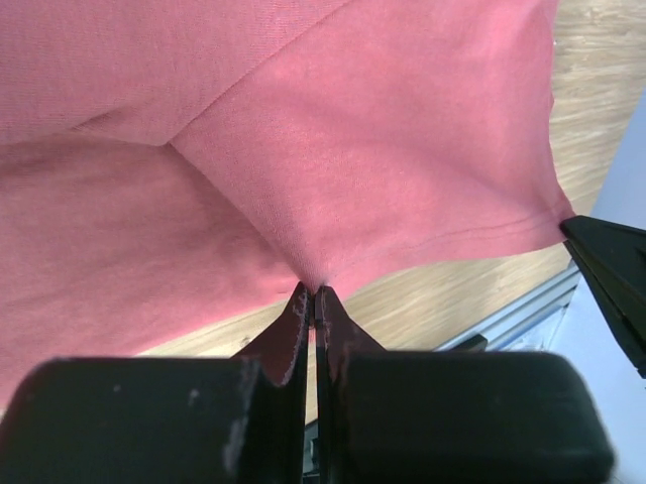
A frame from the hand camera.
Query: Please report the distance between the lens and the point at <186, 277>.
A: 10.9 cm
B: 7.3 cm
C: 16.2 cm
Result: C
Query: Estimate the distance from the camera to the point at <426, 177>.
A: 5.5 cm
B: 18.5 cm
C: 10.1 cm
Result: B
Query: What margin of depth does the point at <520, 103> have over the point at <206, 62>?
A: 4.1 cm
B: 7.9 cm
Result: B
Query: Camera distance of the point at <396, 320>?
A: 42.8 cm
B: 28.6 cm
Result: B
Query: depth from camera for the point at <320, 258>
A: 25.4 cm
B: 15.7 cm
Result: B
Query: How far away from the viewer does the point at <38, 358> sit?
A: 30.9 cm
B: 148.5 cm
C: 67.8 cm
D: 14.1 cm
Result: D
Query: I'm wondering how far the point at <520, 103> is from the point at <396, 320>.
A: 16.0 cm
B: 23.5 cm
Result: A
